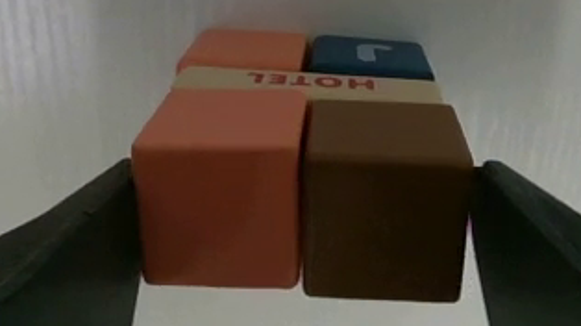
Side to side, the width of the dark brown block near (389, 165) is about 3 centimeters.
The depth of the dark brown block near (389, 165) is 13 centimeters.
